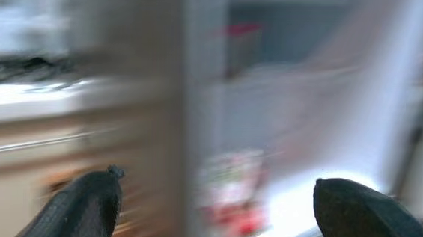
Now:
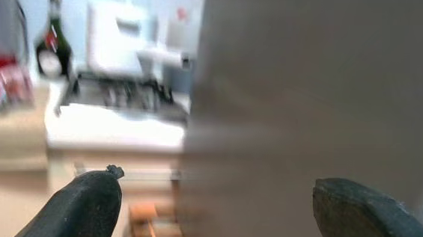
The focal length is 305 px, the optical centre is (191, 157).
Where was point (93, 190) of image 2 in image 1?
on the gripper
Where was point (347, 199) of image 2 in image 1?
on the gripper
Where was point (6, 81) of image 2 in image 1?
out of view
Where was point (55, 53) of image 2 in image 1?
out of view
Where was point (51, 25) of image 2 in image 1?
out of view
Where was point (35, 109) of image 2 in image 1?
out of view
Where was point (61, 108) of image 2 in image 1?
out of view
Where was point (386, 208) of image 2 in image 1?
on the gripper
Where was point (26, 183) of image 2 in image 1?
out of view
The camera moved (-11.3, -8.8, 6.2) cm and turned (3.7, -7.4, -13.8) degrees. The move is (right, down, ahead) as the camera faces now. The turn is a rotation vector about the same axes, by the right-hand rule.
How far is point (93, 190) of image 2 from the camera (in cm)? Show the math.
In image 1: it moves with the camera, so can't triangulate
Depth by eye ≈ 8.0 cm
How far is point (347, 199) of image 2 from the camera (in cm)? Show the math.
In image 1: it moves with the camera, so can't triangulate
Depth by eye ≈ 8.1 cm
